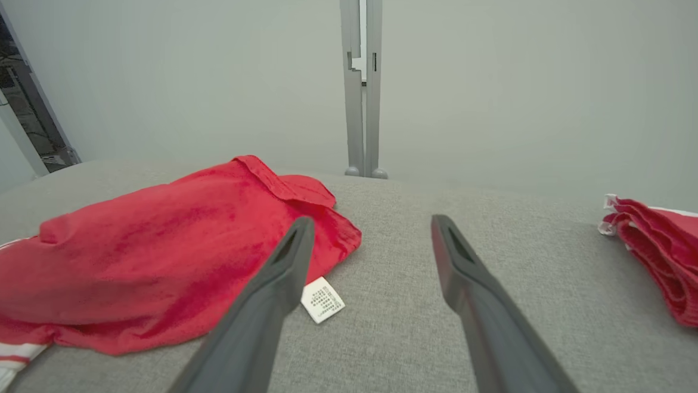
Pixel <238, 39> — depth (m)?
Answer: 0.667 m
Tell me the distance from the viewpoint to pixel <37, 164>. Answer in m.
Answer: 0.785 m
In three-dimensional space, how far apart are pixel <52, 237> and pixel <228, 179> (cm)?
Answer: 12.6 cm
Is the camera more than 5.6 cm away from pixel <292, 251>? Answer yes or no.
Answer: yes
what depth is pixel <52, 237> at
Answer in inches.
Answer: 7.2 in
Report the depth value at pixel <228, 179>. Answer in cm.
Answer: 27.6 cm
